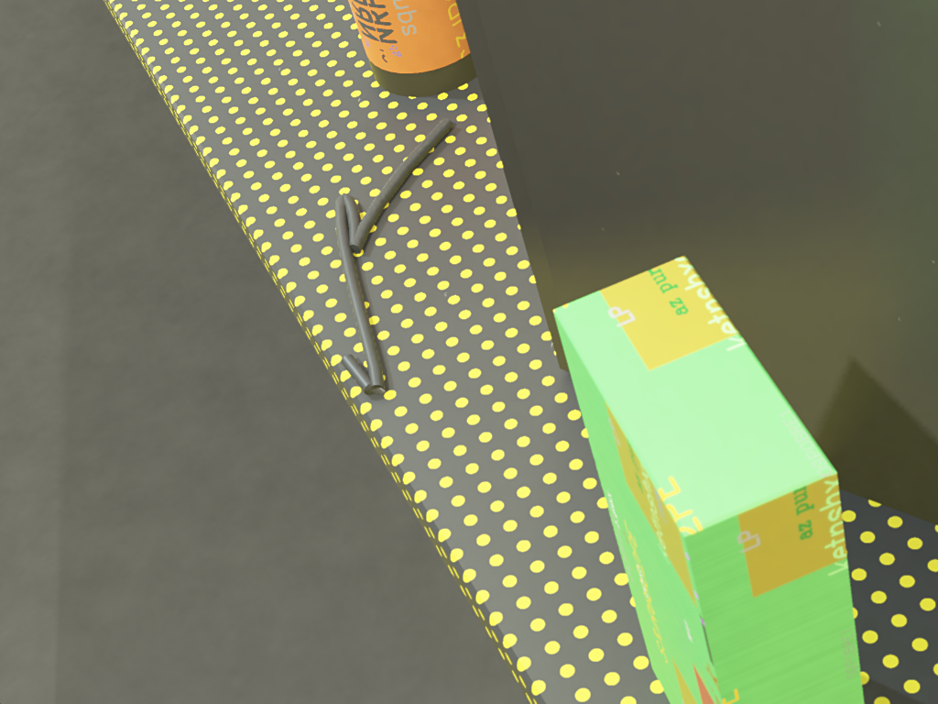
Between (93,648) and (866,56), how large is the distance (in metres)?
1.419

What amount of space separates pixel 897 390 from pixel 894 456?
35 mm

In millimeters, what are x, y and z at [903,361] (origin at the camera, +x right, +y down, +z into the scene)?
(139, 3, 522)

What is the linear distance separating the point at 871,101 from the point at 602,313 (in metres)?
0.099

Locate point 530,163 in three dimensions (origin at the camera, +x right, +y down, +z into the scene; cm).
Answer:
(2.2, -6.6, 56.9)

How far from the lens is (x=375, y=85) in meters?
0.840

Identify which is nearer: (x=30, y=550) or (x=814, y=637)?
(x=814, y=637)

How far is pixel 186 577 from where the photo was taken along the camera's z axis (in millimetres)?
1749

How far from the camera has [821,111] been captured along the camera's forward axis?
0.467m

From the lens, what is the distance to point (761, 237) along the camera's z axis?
0.522 metres

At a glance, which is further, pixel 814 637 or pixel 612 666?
pixel 612 666

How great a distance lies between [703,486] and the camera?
38.4cm

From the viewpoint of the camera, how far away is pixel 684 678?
18.99 inches

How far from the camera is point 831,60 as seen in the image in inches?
17.75

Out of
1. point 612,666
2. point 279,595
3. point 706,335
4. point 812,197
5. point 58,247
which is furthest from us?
point 58,247

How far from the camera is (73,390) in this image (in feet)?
6.571

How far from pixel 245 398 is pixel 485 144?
1.179 m
